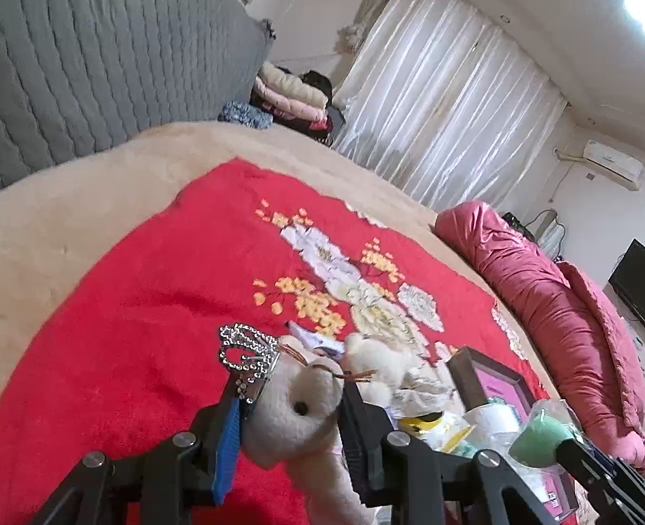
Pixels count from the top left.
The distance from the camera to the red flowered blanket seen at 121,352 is 0.17 meters.
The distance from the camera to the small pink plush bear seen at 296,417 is 0.09 meters.
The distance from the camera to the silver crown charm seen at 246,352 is 0.10 meters.
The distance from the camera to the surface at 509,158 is 2.78 meters.
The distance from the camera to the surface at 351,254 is 0.56 meters.
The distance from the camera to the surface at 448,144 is 2.74 meters.
